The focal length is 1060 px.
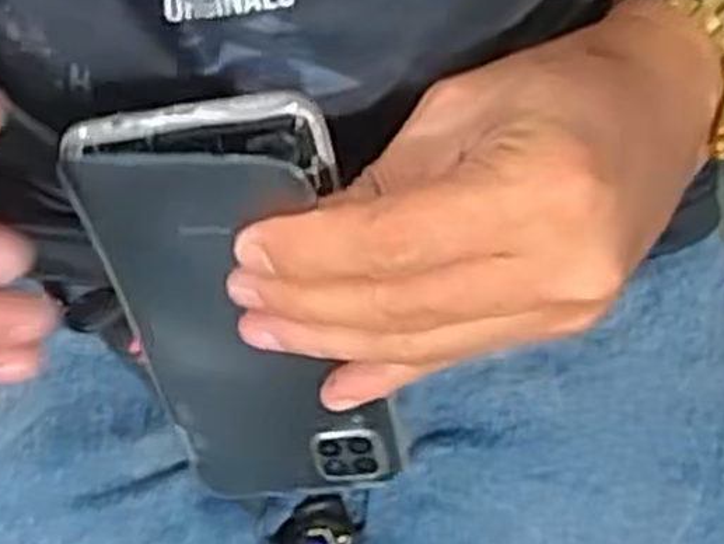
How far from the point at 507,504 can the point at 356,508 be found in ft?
0.202

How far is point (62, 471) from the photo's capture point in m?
0.367

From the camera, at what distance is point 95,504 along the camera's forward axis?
366 mm

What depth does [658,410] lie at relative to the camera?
39.7 cm

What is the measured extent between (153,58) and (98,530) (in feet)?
0.540

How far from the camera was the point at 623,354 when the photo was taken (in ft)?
1.291

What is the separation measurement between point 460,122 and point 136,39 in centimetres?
9.9

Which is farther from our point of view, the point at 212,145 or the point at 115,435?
the point at 115,435

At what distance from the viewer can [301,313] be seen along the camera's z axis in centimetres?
29.0

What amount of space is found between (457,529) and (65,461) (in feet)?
0.478

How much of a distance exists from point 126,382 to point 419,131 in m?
0.156

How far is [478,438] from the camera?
0.394m

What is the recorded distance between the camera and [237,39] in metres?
0.307

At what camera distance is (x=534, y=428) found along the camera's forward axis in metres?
0.394

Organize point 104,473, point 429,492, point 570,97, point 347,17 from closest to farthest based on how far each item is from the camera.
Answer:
point 570,97 < point 347,17 < point 104,473 < point 429,492

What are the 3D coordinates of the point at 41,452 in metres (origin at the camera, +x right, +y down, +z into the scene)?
(-0.112, 0.063, 0.369)

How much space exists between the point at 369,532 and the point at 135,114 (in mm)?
216

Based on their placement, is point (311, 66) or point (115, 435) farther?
point (115, 435)

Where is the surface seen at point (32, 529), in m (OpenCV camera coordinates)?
(-0.113, 0.088, 0.365)

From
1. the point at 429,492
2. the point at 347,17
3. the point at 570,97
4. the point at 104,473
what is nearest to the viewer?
the point at 570,97

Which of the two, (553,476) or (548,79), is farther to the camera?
(553,476)

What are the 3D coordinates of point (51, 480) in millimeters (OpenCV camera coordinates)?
(-108, 72, 367)

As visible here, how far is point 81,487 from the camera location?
14.50 inches
